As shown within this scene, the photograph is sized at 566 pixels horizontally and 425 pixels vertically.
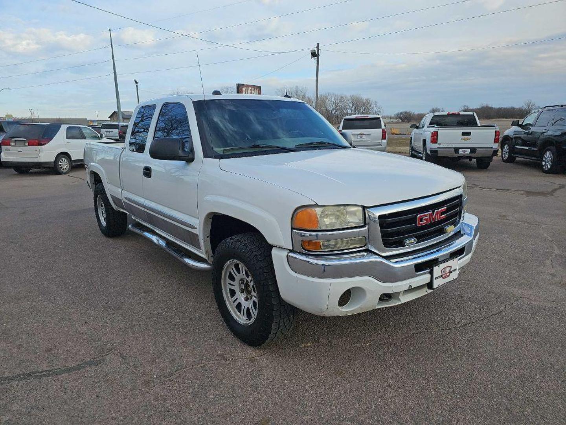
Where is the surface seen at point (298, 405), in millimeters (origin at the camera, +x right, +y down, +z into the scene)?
(91, 1163, 2436)

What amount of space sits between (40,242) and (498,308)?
5927 mm

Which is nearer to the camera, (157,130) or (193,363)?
(193,363)

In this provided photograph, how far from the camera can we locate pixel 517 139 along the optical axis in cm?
1358

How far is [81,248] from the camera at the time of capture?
18.3ft

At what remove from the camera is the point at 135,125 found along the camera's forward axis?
4.87 meters

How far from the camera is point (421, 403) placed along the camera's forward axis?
242 centimetres

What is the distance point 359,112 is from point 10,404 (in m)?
65.2

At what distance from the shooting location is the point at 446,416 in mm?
2316

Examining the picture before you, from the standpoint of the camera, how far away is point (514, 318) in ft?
11.2

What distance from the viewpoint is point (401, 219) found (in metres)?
2.64

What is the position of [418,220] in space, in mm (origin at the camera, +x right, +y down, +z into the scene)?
(913, 57, 2736)

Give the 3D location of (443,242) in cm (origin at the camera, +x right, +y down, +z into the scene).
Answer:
(118, 22, 298)

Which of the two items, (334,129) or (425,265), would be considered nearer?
(425,265)

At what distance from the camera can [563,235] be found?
18.9 ft

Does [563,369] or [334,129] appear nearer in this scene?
[563,369]

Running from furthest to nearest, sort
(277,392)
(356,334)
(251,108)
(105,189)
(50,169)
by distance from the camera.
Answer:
(50,169) > (105,189) > (251,108) > (356,334) > (277,392)

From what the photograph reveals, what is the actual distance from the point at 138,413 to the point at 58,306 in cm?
190

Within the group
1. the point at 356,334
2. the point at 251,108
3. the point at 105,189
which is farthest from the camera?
the point at 105,189

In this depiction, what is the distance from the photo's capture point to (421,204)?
273cm

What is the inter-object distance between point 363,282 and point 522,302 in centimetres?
212

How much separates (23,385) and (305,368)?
6.06 ft

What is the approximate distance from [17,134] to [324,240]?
14.6 metres
